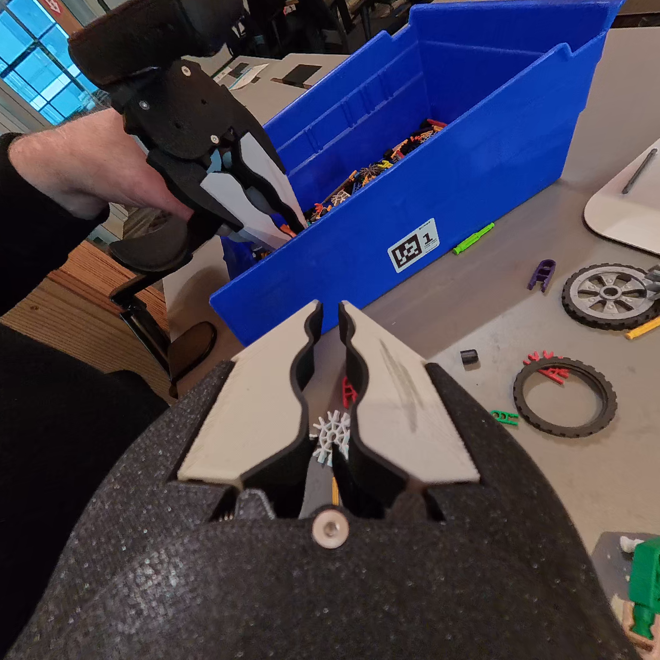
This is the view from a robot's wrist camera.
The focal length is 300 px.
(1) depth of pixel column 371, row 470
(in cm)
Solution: About 7.1 centimetres
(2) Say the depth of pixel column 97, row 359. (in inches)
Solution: About 24.1 inches
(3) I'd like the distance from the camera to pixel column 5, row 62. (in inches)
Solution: About 160.6 inches
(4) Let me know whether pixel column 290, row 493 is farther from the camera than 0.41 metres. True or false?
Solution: False
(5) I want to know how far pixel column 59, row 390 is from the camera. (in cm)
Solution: About 23.6 centimetres
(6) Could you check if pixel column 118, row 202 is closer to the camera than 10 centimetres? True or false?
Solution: False
